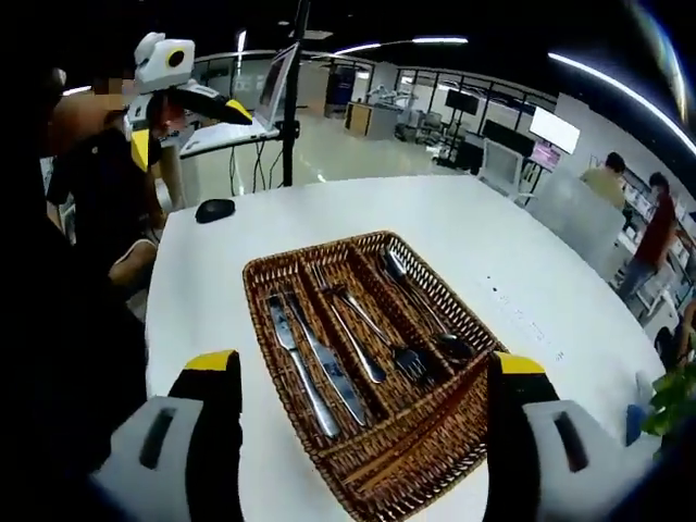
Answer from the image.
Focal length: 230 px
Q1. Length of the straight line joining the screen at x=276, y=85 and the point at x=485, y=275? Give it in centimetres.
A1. About 68.7cm.

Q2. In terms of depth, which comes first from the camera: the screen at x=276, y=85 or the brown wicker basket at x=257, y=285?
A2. The brown wicker basket.

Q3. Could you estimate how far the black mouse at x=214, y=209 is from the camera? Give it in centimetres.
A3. About 43.1cm.

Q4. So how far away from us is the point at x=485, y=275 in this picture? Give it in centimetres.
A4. About 41.7cm.

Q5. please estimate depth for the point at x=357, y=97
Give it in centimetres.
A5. About 534.0cm.

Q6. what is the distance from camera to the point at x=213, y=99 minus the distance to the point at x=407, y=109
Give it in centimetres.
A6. About -461.3cm.

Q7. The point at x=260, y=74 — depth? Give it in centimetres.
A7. About 449.8cm.

